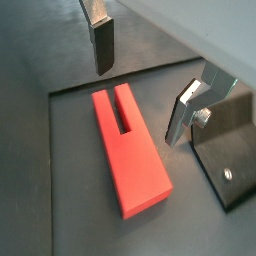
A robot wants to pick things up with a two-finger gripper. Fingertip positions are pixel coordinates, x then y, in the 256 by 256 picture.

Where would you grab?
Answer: [[97, 154], [150, 133]]

